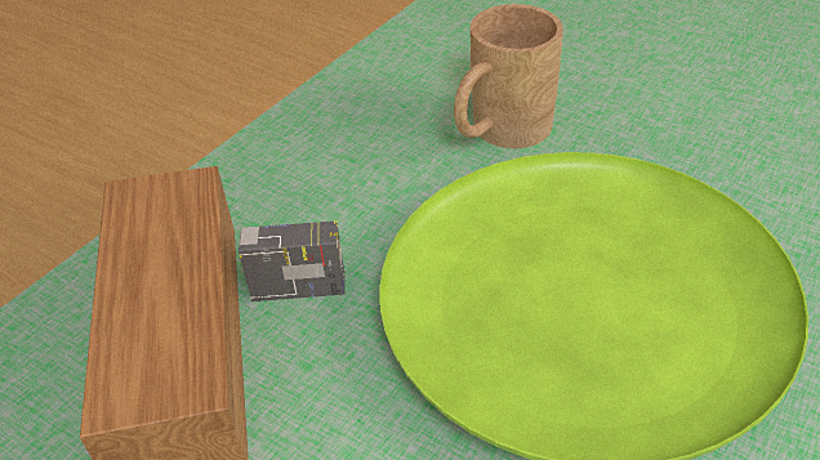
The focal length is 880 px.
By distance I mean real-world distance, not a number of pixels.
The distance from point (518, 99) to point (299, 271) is 222 millimetres.
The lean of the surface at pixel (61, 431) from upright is 90 deg.
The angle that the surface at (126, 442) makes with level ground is 90 deg.
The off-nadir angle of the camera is 47 deg.
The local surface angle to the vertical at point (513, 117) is 2 deg.
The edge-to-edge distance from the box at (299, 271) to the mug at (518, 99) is 139 millimetres.
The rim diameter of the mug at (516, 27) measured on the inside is 62 millimetres.
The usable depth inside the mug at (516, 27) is 87 millimetres.
